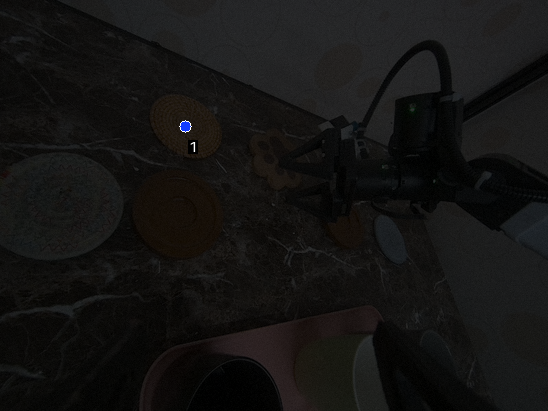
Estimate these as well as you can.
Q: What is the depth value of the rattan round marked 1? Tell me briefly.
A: Looks like 345 mm.
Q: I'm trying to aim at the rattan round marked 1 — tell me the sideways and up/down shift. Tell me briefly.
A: Roughly 109 mm to the left and 33 mm up.
